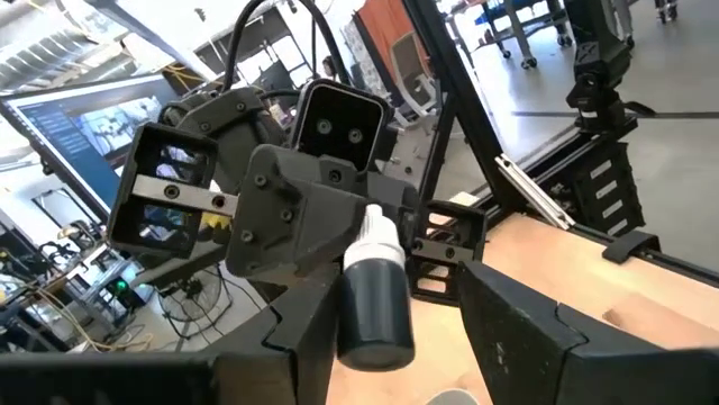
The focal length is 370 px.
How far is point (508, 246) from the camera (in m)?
0.556
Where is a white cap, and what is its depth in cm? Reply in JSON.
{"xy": [375, 245], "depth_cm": 9.7}
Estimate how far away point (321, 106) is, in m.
0.193
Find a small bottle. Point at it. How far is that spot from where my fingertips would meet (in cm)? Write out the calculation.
Where the fingertips would meet: at (396, 270), depth ≈ 11.0 cm
Small bottle: at (375, 339), depth ≈ 8.2 cm
Forward = object depth − fingertip depth = 8.2 − 11.0 = -2.8 cm
Right of the fingertips ≈ -0.7 cm
Down from the fingertips ≈ 1.1 cm
Straight-line distance = √(forward² + right² + down²) = √((-2.8)² + (-0.7)² + 1.1²) = 3.1 cm
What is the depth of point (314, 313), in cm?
7.3
